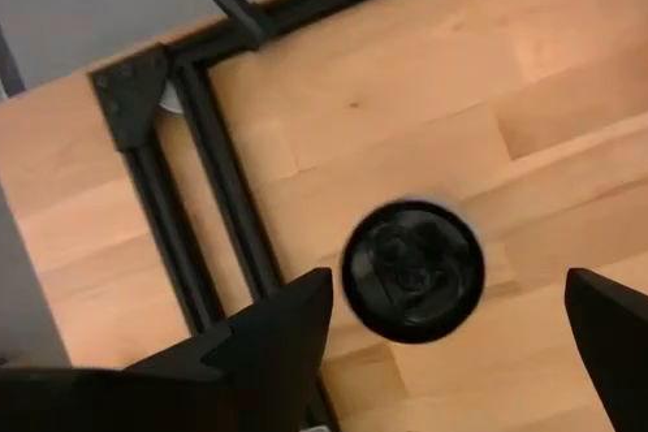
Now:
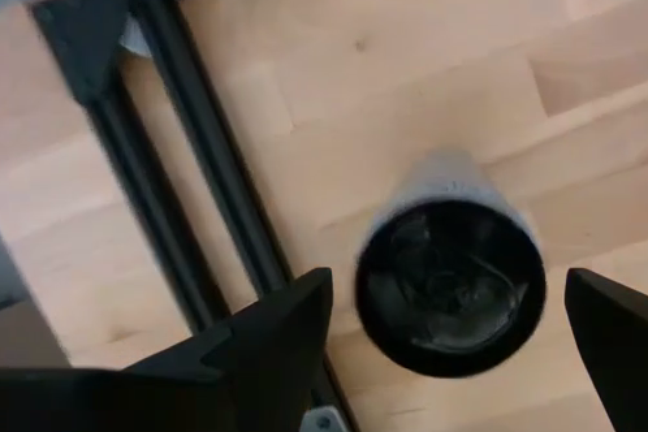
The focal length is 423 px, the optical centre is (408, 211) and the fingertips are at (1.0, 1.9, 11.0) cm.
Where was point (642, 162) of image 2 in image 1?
[596, 196]
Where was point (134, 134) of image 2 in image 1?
[163, 176]
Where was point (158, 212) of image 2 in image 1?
[177, 243]
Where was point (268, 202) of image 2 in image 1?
[274, 235]
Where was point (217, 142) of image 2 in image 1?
[233, 183]
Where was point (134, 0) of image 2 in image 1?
[174, 71]
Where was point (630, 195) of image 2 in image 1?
[588, 226]
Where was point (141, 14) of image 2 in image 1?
[178, 81]
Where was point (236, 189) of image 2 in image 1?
[246, 223]
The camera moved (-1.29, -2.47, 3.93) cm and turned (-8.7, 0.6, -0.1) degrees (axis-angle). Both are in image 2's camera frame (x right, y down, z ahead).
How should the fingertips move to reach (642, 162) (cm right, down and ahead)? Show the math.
Same point in image 1: (596, 196)
Lens distortion: small
Corrected for the turn = (596, 196) rotated by (8.7, -0.6, 0.1) degrees = (594, 131)
Shift in x = 594 - 642 = -48 px
Pixels from centre = 594 - 408 = 186 px
Depth = (focal length * move right - pixels from centre * move ahead) / shift = (423 * (-1.29) - 186 * 3.93) / (-48) = (-545.67 - 730.98) / (-48) = -1276.65 / (-48) = 26.6 cm
Right of the camera = (x - centre x) * depth / focal length = (642 - 408) * 26.6 / 423 = 14.7 cm
Down from the camera = (y - centre y) * depth / focal length = (162 - 211) * 26.6 / 423 = -3.1 cm
From the fingertips = (right, down, depth) - fingertips = (14.7, -3.1, 26.6) - (1.0, 1.9, 11.0) = (13.7, -5.0, 15.6) cm
If I closed now, would that point be between the fingertips? no
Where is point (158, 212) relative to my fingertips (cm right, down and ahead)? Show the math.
Same point in image 1: (177, 243)
Lens distortion: small
Corrected for the turn = (177, 243) rotated by (8.7, -0.6, 0.1) degrees = (171, 178)
Shift in y = 178 - 212 = -34 px
Pixels from centre = 178 - 211 = -33 px
Depth = (focal length * move down - pixels from centre * move ahead) / shift = (423 * (-2.47) - (-33) * 3.93) / (-34) = (-1044.81 - (-129.69)) / (-34) = -915.12 / (-34) = 26.9 cm
Right of the camera: about -16.1 cm
Down from the camera: about 0.1 cm
From the fingertips = (right, down, depth) - fingertips = (-16.1, 0.1, 26.9) - (1.0, 1.9, 11.0) = (-17.1, -1.8, 15.9) cm
If I closed now, would that point be between the fingertips? no
